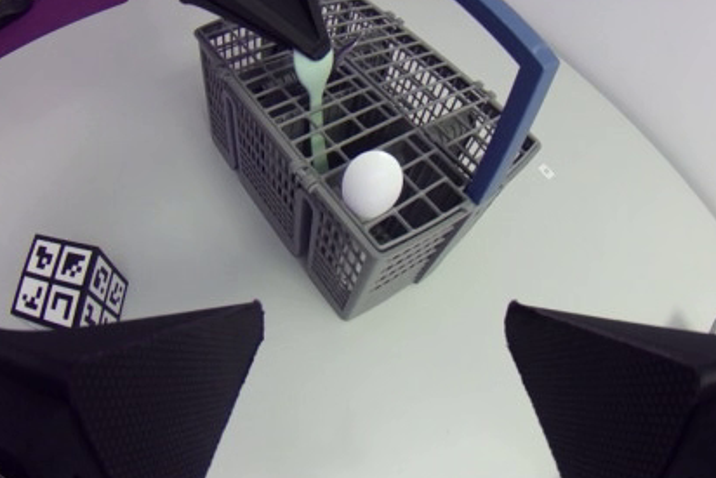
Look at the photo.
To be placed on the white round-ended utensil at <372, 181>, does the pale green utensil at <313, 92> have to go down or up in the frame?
down
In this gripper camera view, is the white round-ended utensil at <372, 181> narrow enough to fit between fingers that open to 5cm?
Yes.
